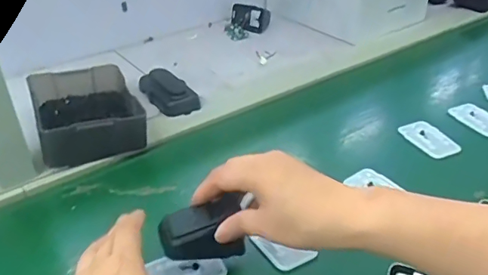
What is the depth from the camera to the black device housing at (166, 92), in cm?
65.2
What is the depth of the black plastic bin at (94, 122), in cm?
57.8
